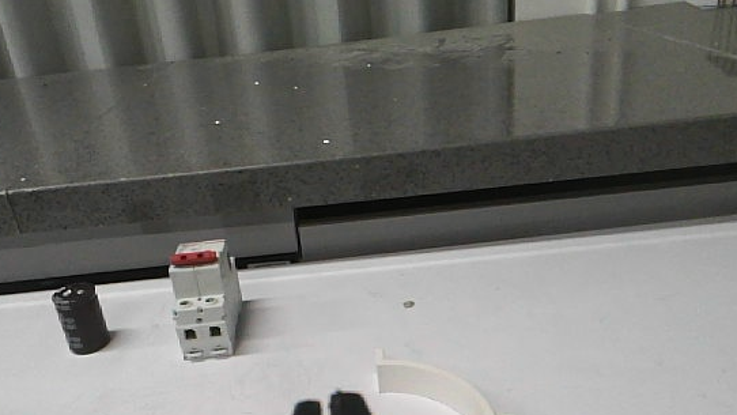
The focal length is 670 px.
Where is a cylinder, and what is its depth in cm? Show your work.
Location: (80, 319)
Endpoints: (70, 284), (92, 353)
Size in the image = √((92 − 70)² + (353 − 284)²) = 72 px
Real size ≈ 5.3 cm
Distance from the camera = focal length × real size ÷ size in the image = 670 × 5.3 ÷ 72 = 49.3 cm
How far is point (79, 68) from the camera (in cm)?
109.9
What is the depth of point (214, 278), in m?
0.46
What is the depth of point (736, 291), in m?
0.48
